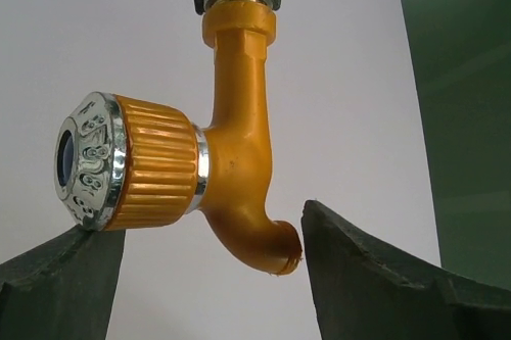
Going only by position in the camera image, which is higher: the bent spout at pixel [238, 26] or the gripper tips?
the bent spout at pixel [238, 26]

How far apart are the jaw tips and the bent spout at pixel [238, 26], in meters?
~0.066 metres

